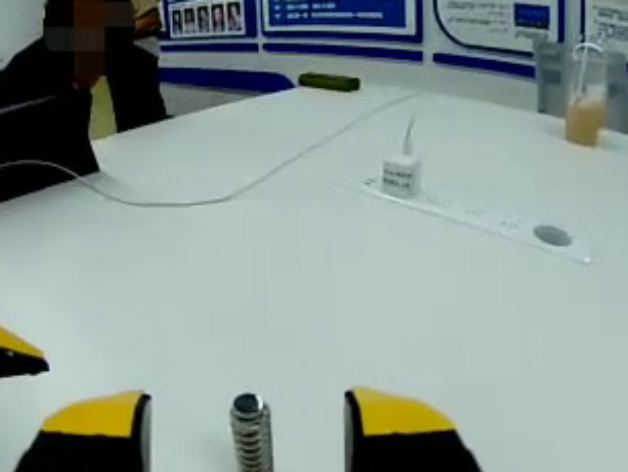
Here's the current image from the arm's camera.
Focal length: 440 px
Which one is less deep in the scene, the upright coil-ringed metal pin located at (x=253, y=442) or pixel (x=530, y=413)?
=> upright coil-ringed metal pin located at (x=253, y=442)
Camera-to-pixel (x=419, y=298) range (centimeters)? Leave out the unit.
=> 30.1
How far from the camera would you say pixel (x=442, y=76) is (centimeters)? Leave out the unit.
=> 211.8
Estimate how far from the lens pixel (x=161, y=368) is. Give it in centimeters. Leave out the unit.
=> 23.8
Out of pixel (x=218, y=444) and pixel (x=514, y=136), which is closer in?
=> pixel (x=218, y=444)
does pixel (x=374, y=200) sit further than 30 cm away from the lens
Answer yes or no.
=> yes
